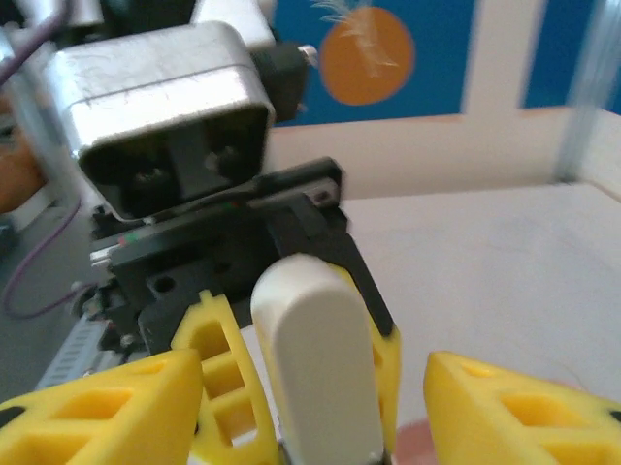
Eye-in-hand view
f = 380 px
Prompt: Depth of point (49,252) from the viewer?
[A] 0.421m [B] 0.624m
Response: B

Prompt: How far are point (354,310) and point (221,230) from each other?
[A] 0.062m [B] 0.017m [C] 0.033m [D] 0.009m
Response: A

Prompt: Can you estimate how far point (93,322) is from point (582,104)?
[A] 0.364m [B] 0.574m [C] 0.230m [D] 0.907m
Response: D

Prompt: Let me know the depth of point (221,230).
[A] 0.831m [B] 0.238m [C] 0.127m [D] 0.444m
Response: C

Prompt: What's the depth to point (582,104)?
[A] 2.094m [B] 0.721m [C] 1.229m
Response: B

